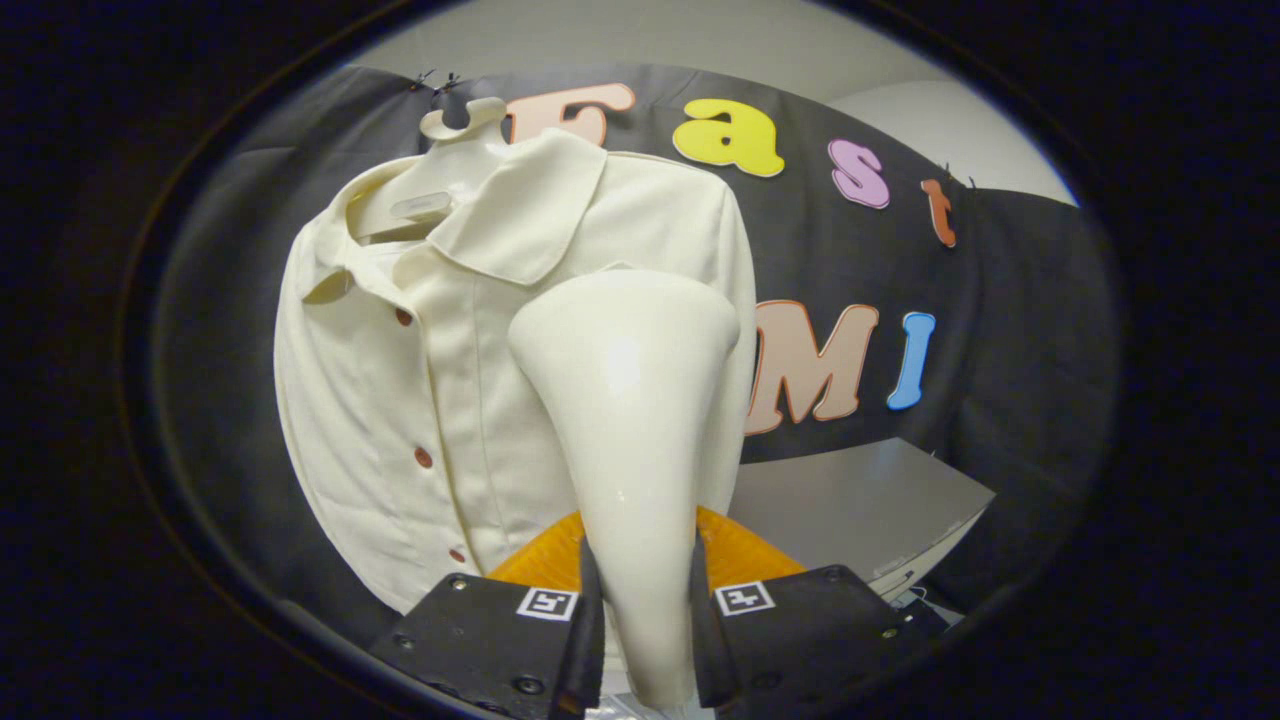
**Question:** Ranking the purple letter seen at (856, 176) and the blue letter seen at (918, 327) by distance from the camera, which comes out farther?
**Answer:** the blue letter

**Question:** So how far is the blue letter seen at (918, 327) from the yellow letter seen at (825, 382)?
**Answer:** 363mm

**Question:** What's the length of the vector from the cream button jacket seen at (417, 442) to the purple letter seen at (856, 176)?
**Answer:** 934mm

